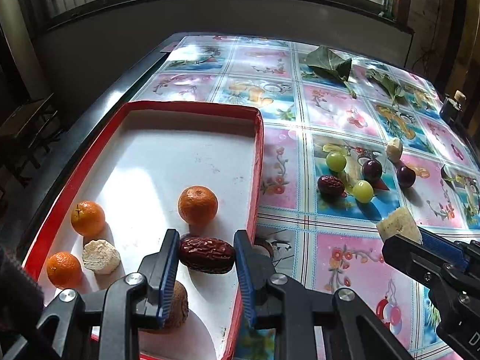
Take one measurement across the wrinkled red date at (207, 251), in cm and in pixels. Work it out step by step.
Real size ~ 1.8 cm
Opposite edges: (205, 272), (209, 237)
Size in pixels = sqrt((209 - 205)**2 + (272 - 237)**2) = 35 px
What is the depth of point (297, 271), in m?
0.181
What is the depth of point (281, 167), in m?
0.257
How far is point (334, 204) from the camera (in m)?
0.220
